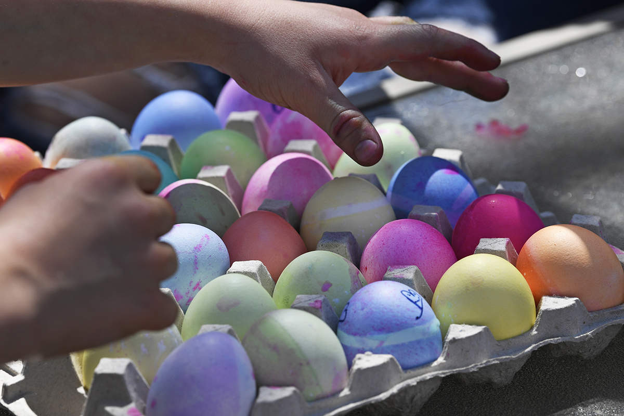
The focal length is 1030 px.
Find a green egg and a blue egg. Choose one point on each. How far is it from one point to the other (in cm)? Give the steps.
Green egg: pixel (227, 304), depth ≈ 45.5 cm
Blue egg: pixel (390, 324), depth ≈ 44.5 cm
Difference across the image ≈ 7.2 cm
Depth difference = 45.5 − 44.5 = 1.0 cm
Distance = √(difference across the image² + depth difference²) = √(7.2² + 1.0²) = 7.3 cm
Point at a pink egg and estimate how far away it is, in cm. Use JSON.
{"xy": [406, 251], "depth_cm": 49.5}
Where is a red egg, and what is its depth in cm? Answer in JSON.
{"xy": [494, 222], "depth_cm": 51.3}
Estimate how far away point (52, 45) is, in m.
0.514
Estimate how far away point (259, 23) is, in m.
0.513
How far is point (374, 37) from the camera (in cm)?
53.1
